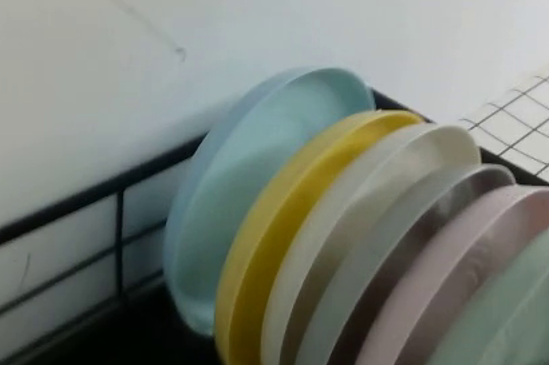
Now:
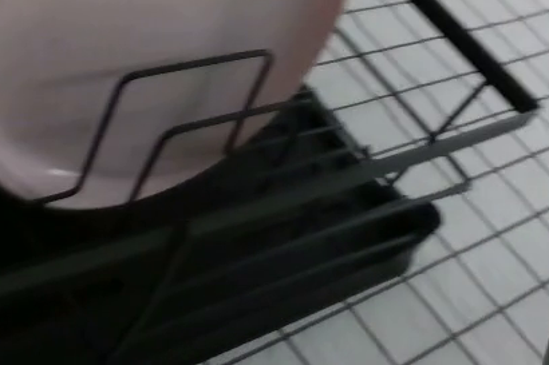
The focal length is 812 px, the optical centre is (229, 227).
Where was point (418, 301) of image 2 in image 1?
out of view
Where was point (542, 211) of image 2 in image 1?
out of view
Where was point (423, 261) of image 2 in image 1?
out of view
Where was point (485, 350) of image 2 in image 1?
out of view
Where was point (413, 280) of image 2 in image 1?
out of view
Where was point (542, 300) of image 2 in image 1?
out of view
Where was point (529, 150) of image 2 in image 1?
out of view
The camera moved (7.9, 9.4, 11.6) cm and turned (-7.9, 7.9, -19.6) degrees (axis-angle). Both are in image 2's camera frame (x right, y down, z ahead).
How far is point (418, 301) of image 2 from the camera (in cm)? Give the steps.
In image 1: out of view, so can't triangulate
Depth: about 49.7 cm
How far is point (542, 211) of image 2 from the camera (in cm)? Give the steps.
In image 1: out of view, so can't triangulate
Depth: about 59.9 cm
